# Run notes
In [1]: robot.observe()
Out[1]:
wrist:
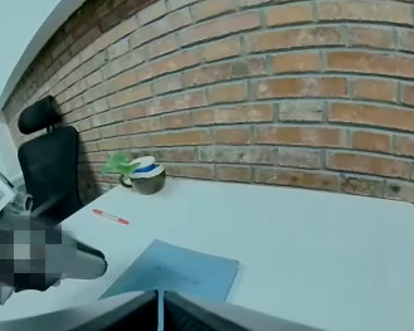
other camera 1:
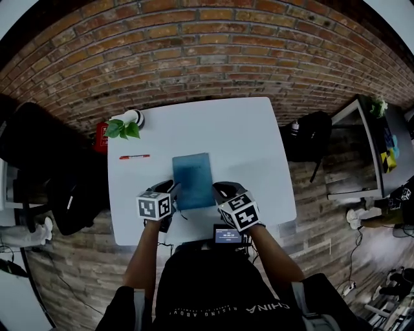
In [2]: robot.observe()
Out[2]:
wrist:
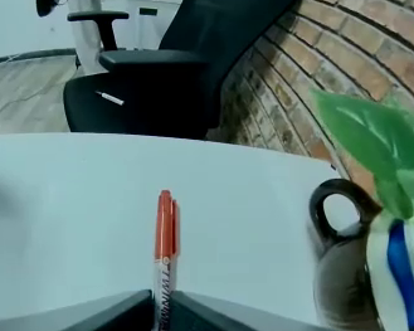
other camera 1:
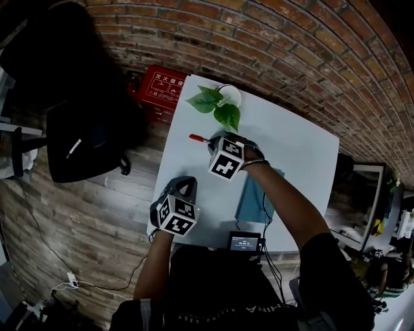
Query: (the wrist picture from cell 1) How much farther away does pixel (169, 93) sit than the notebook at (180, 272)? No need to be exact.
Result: About 37cm.
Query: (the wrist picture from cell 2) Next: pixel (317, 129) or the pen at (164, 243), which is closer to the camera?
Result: The pen at (164, 243).
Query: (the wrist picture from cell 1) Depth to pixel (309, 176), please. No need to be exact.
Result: About 52cm.
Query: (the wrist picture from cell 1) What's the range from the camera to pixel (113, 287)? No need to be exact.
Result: About 21cm.
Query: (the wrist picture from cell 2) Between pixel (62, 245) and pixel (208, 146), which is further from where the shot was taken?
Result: Pixel (208, 146).
